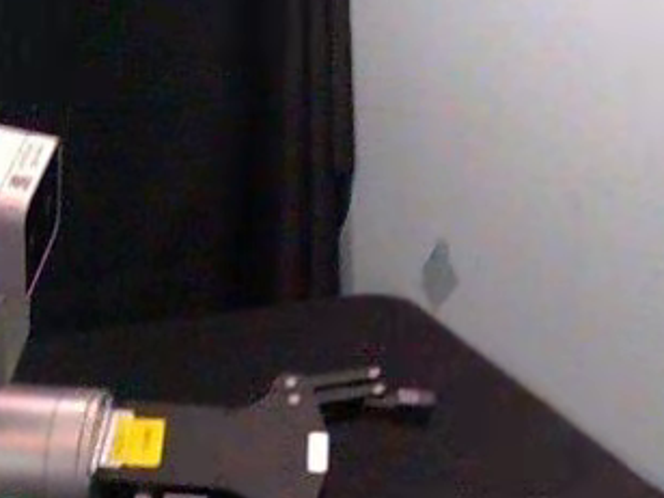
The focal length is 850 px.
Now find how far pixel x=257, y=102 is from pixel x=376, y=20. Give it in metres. 0.172 m.
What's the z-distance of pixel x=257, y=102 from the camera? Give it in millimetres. 976 mm.
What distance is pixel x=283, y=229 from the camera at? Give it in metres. 0.988 m.
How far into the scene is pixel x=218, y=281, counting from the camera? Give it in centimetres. 102.1 cm.
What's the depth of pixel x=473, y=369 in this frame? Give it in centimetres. 72.9 cm.
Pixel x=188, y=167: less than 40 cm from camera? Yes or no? No.
